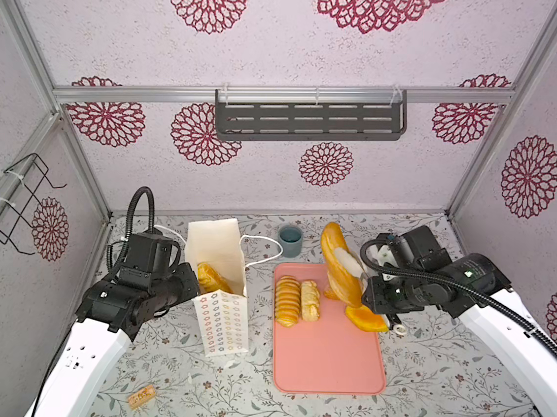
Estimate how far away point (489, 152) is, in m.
1.07
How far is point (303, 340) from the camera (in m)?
0.94
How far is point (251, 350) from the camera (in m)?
0.93
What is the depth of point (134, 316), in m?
0.49
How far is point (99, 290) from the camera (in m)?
0.50
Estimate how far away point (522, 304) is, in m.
0.47
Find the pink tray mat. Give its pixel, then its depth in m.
(327, 354), 0.897 m
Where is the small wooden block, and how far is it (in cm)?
(148, 393), 84.6 cm
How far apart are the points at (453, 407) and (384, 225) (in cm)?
57.8
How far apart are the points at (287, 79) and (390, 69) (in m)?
0.26
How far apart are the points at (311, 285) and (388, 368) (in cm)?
27.8
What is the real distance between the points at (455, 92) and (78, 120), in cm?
101.7
